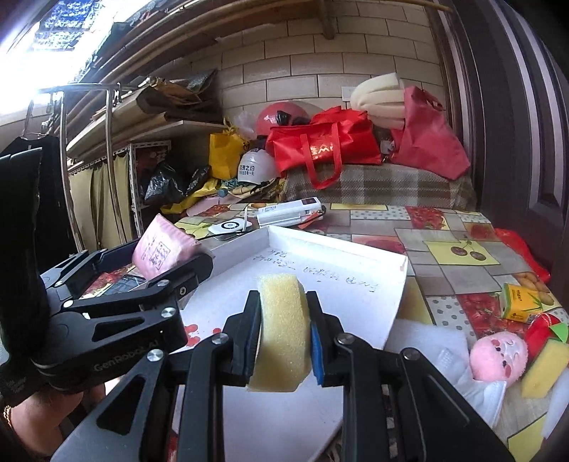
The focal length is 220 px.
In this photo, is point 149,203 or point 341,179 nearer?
point 341,179

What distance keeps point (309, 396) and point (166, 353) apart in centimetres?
12.8

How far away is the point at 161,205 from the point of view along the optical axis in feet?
3.51

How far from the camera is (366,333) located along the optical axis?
199 mm

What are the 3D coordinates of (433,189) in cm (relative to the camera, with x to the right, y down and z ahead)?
(51.0, -17.2, 59.5)

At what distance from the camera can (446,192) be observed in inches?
22.52

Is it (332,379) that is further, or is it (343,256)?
(343,256)

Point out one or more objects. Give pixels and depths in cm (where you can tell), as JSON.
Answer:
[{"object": "yellow sponge block", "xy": [544, 366]}, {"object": "tray", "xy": [355, 263], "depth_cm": 30.7}, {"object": "pink plush ball", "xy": [498, 357]}, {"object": "yellow carton", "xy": [521, 302]}]

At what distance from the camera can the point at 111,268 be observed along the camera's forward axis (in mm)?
143

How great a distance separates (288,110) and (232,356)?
94.0 centimetres

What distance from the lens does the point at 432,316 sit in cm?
20.6

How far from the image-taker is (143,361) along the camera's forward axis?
0.06m

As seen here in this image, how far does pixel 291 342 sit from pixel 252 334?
0.056ft

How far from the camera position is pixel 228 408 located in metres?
0.13

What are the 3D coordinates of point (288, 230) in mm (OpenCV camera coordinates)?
(10, -18, 377)

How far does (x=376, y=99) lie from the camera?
0.63 metres

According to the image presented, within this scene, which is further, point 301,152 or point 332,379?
point 301,152

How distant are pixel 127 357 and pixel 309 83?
3.935 ft
